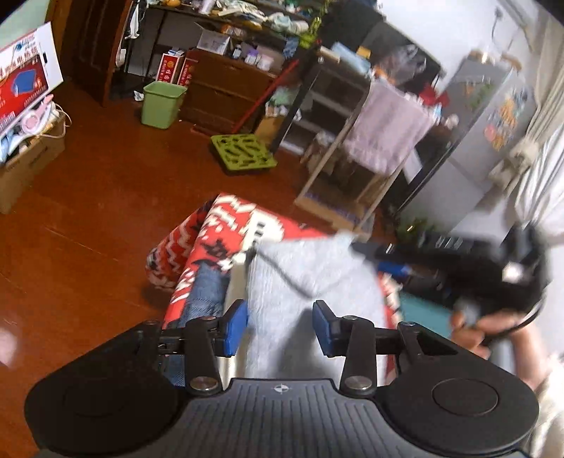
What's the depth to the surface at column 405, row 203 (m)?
approx. 1.654 metres

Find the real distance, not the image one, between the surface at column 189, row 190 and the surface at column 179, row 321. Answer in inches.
approx. 39.5 inches

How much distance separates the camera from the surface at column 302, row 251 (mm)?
approx. 206 millimetres

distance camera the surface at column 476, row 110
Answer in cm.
approx. 114.9 centimetres

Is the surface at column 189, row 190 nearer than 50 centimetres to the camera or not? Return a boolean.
false

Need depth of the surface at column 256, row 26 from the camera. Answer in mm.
approx. 1078 millimetres

